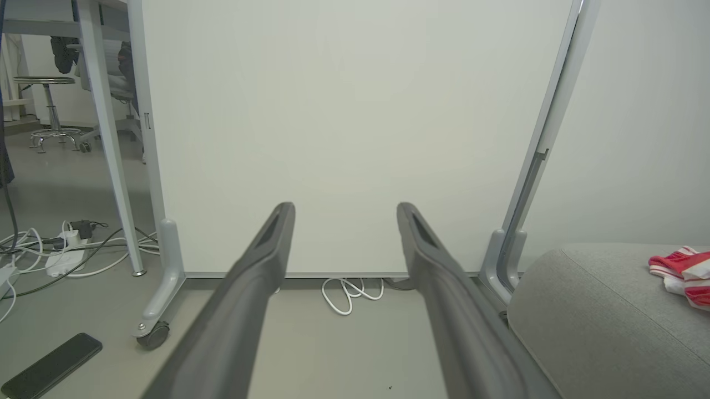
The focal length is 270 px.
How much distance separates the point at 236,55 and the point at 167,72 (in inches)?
6.12

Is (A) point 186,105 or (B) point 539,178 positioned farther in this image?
(B) point 539,178

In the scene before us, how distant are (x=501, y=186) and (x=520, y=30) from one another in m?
0.41

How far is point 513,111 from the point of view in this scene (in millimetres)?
714

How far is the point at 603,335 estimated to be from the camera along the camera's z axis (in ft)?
1.41

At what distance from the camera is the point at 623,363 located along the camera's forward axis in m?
0.39

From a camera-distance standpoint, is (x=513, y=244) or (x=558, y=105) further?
(x=513, y=244)

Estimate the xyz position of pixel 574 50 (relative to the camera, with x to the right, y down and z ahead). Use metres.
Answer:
(0.562, -0.362, 0.672)

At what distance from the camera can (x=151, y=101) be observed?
23.49 inches

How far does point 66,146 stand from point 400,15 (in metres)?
2.83

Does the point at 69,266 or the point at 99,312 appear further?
the point at 69,266

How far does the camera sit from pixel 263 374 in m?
0.59

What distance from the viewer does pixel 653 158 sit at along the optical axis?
0.82 metres

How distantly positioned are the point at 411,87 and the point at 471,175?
30.4 cm

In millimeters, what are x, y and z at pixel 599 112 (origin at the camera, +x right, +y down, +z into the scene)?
(693, -223, 742)

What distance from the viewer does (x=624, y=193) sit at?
85.9 centimetres

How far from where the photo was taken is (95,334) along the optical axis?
2.071 ft

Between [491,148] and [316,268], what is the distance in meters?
0.61

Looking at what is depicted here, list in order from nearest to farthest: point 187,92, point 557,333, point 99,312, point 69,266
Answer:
1. point 557,333
2. point 187,92
3. point 99,312
4. point 69,266

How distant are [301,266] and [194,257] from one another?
0.30 m

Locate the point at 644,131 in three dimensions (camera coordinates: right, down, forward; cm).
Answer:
(87.4, -18.3, 77.9)

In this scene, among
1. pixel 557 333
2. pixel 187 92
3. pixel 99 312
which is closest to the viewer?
pixel 557 333

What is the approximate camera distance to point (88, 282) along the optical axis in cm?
78.2
